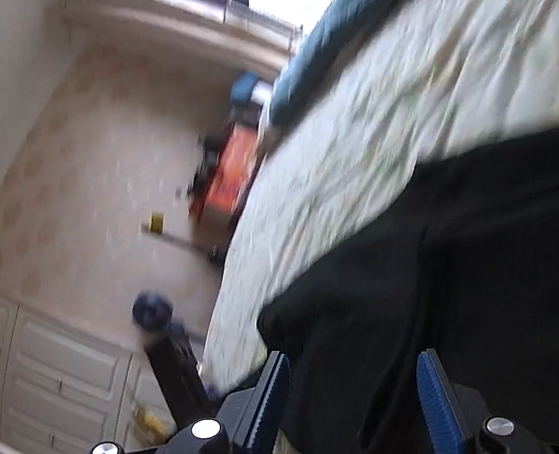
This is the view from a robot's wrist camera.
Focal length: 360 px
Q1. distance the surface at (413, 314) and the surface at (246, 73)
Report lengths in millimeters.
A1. 2240 millimetres

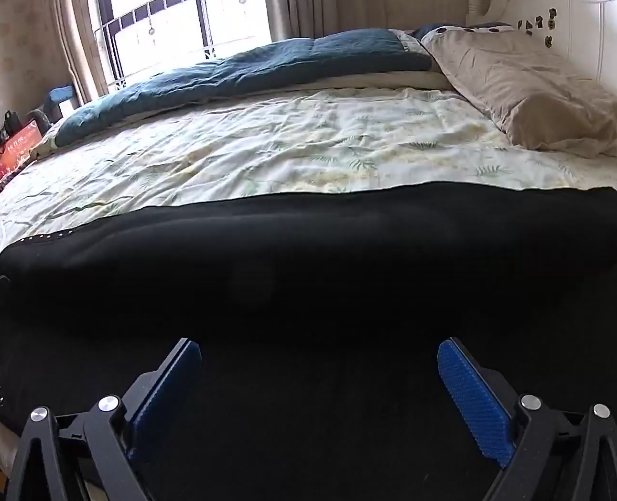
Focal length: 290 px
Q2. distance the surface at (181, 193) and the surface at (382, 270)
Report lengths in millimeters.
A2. 266 millimetres

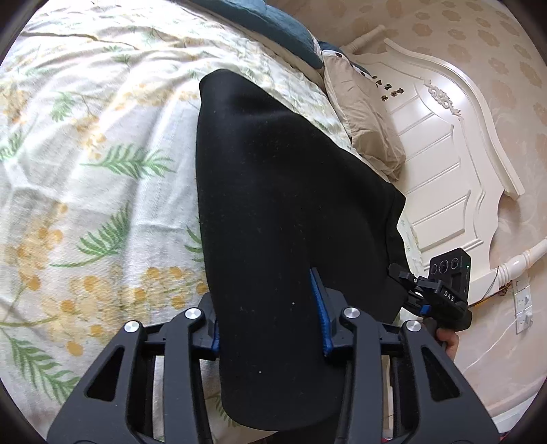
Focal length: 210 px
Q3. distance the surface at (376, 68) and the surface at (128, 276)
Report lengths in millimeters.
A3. 1338 millimetres

